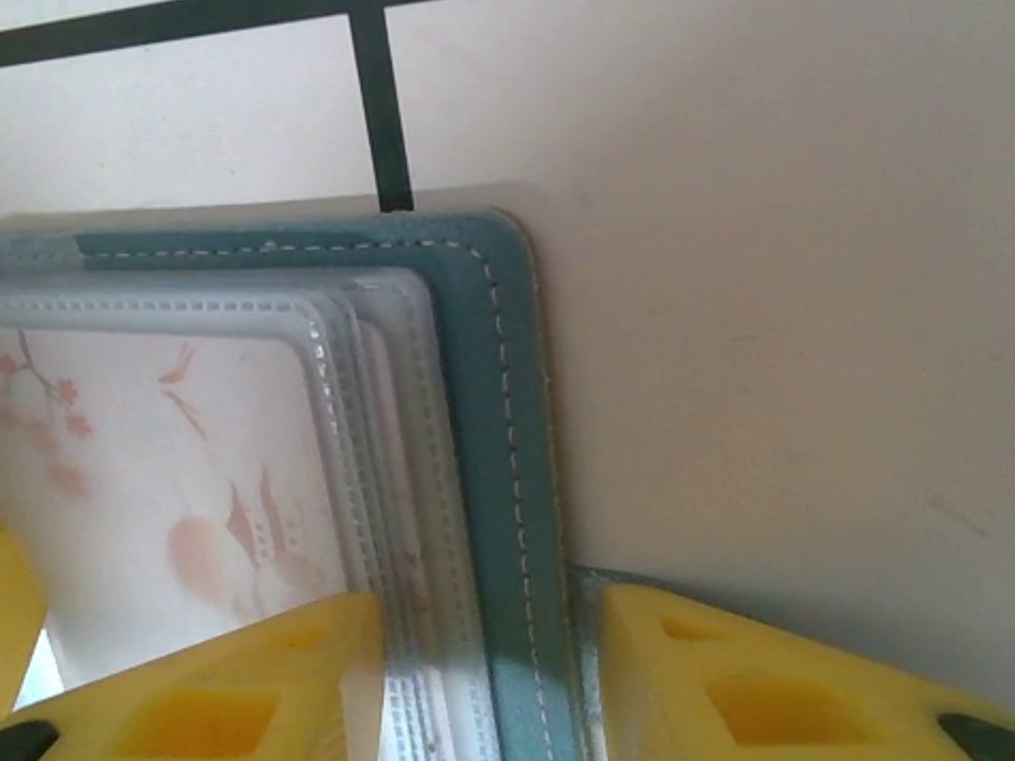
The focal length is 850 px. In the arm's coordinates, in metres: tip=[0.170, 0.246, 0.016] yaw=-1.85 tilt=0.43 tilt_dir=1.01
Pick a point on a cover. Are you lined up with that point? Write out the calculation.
Cover: pixel (495, 444)
Going straight down, the gripper lands at: (491, 635)
Offset right in the image ≈ 0.001 m
Offset up in the image ≈ 0.023 m
Image right, in the arm's axes = (cos(yaw), sin(yaw)) = (cos(-1.85), sin(-1.85)) = (-0.276, -0.961)
Image up, in the arm's axes = (-sin(yaw), cos(yaw)) = (0.961, -0.276)
Move = offset right × image right + offset up × image up = 0.001 × (-0.276, -0.961) + 0.023 × (0.961, -0.276) = (0.022, -0.007) m
Goal = tip + move = (0.170, 0.246) + (0.022, -0.007) = (0.192, 0.239) m
Distance to move = √(0.022² + (-0.007)²) = 0.023 m
Lined up (within 0.02 m)? 0.023 ≥ 0.02, so no
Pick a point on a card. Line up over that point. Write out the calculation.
Card: pixel (154, 487)
Going straight down, the gripper lands at: (491, 635)
Offset right in the image ≈ -0.041 m
Offset up in the image ≈ 0.012 m
Image right, in the arm's axes = (cos(yaw), sin(yaw)) = (cos(-1.85), sin(-1.85)) = (-0.276, -0.961)
Image up, in the arm's axes = (-sin(yaw), cos(yaw)) = (0.961, -0.276)
Move = offset right × image right + offset up × image up = -0.041 × (-0.276, -0.961) + 0.012 × (0.961, -0.276) = (0.023, 0.036) m
Goal = tip + move = (0.170, 0.246) + (0.023, 0.036) = (0.193, 0.282) m
Distance to move = √(0.023² + 0.036²) = 0.043 m
Lined up before moving (within 0.02 m)? 0.043 ≥ 0.02, so no
